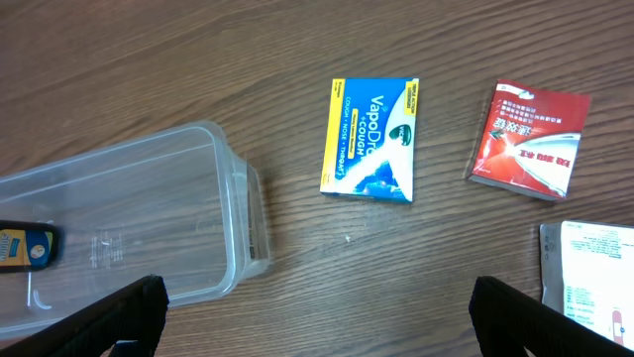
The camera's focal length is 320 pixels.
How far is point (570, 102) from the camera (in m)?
0.257
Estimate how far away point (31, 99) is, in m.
0.441
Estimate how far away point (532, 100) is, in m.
0.264
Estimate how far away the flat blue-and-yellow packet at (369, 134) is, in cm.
29.8
